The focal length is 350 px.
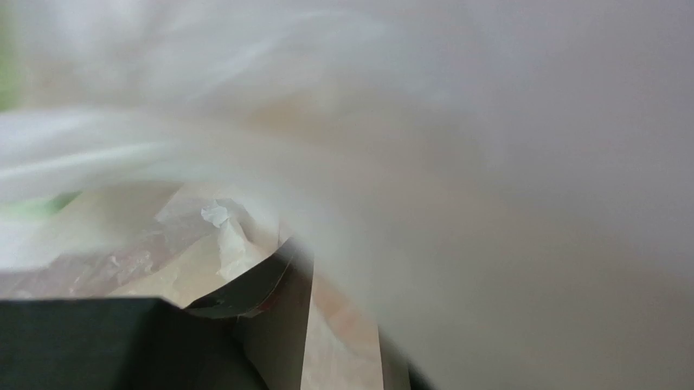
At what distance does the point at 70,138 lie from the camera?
0.795 feet

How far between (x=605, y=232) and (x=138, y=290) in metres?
0.277

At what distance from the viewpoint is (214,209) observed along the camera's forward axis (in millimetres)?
219

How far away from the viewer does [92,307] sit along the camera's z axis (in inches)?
1.31

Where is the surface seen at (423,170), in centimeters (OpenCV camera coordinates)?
(5.4, -1.5, 23.2)

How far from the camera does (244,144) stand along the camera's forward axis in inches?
9.29

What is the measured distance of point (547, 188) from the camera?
21.8cm

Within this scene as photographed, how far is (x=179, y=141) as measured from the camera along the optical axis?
0.238 m

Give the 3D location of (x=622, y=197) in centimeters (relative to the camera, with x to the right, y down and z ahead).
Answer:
(16.8, 0.2, 20.7)

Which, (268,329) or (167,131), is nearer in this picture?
(268,329)

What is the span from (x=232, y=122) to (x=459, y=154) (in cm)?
15.3

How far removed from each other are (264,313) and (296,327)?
32 millimetres

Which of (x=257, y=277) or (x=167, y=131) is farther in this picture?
(x=167, y=131)

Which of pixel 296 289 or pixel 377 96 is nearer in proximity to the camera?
pixel 296 289

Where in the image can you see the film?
(489, 162)

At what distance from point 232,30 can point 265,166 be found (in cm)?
9.1

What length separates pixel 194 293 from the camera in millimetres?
198

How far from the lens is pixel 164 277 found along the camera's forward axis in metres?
0.199
